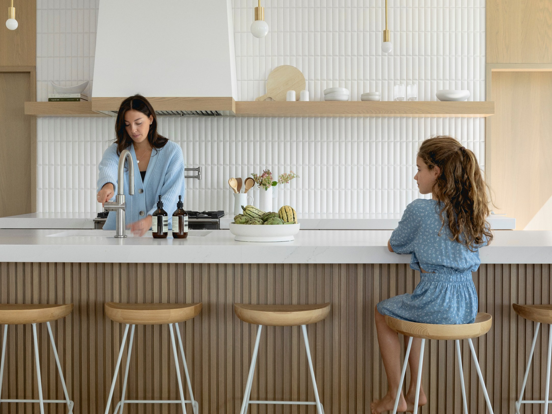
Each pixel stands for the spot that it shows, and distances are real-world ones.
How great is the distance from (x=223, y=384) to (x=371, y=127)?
2568 millimetres

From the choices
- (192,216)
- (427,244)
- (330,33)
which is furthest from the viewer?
(330,33)

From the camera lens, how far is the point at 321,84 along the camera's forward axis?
386 centimetres

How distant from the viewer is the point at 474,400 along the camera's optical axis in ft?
6.23

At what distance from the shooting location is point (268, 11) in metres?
3.87

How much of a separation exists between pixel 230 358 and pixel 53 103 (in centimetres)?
259

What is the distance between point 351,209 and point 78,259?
100 inches

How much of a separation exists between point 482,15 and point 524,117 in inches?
34.1

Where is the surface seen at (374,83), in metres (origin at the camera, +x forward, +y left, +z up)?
(3.87, -0.78, 0.98)

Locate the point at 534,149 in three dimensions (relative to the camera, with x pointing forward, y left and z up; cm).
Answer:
(388, -207, 46)

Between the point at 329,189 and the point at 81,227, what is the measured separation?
6.21 feet

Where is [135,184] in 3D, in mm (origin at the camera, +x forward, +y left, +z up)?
(2375, 681, 112)

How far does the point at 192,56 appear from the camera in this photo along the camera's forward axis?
338 centimetres

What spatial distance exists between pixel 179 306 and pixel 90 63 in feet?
9.28

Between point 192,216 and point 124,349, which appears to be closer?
point 124,349

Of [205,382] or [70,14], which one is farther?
[70,14]

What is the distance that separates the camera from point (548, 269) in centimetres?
187

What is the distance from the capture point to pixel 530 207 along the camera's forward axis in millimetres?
3918

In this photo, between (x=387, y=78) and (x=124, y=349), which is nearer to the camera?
(x=124, y=349)

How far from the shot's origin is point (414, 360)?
5.83 ft

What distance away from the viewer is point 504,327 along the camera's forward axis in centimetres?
188

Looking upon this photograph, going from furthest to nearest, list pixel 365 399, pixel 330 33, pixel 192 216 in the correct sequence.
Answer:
pixel 330 33 > pixel 192 216 > pixel 365 399

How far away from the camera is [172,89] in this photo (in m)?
3.37
